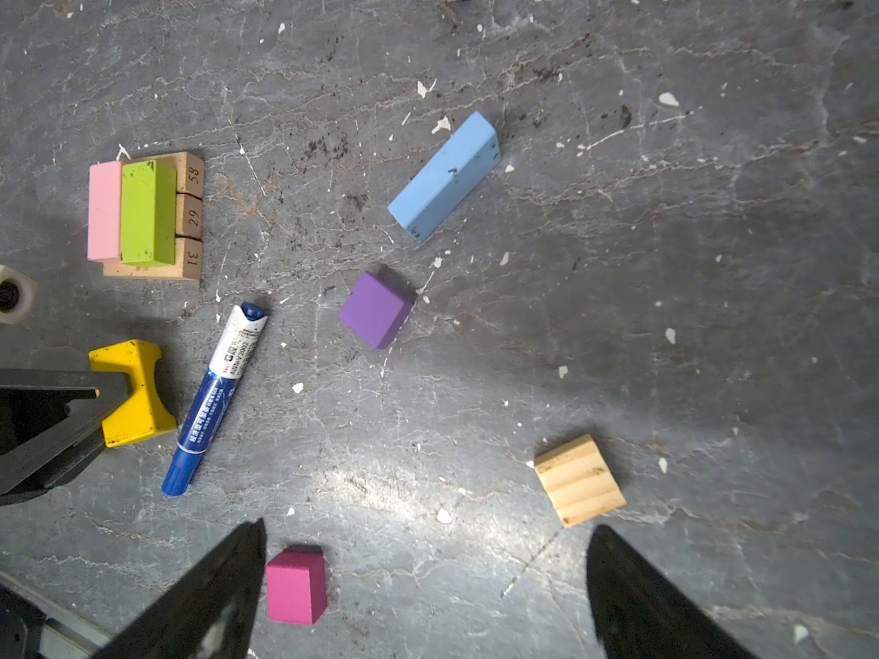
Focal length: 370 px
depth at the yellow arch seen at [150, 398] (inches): 9
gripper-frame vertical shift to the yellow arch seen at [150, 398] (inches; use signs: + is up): -2
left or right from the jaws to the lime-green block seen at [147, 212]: left
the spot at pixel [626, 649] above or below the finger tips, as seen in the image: below
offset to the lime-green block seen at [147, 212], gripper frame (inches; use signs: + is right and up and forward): (-7, +2, +7)
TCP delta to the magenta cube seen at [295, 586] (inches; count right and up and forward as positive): (-3, -5, +3)
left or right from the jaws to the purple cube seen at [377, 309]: left
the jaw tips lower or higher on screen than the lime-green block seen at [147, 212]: lower
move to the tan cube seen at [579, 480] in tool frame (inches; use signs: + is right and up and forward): (+3, -2, +2)
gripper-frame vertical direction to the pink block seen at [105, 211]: up
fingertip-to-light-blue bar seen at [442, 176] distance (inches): 6
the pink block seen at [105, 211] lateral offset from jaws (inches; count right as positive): -8
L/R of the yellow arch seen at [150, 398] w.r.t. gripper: left
